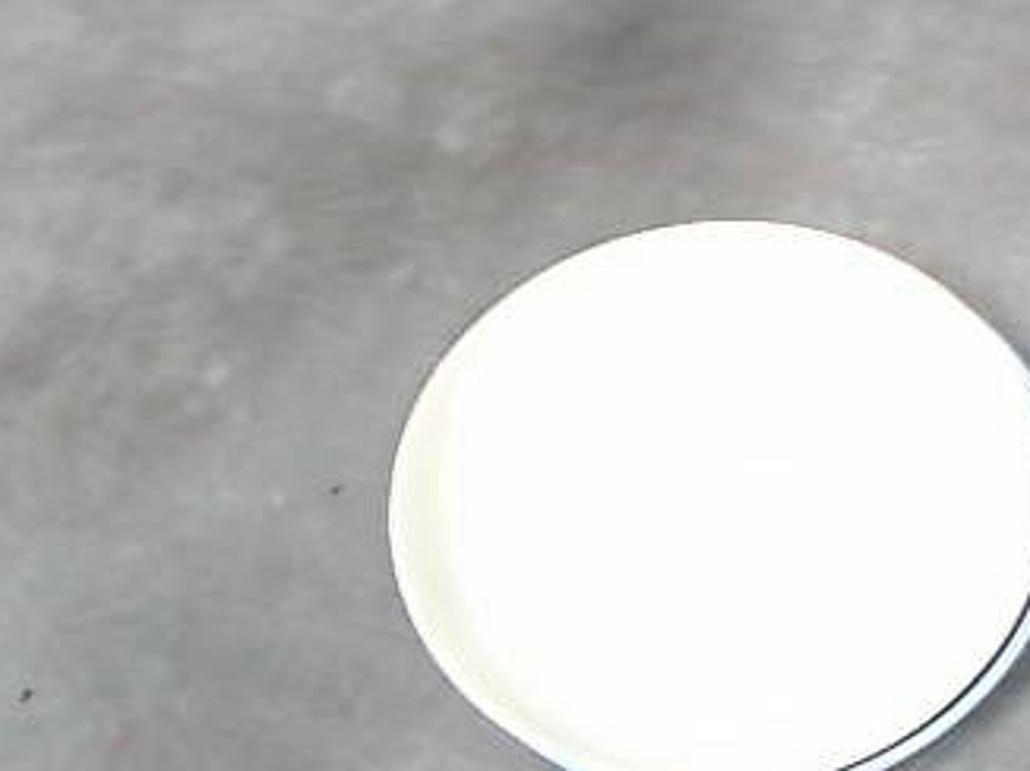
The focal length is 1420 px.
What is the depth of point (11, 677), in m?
0.487
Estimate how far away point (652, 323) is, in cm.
49.9
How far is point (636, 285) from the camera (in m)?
0.503
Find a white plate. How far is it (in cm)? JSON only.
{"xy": [731, 481], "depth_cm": 47.3}
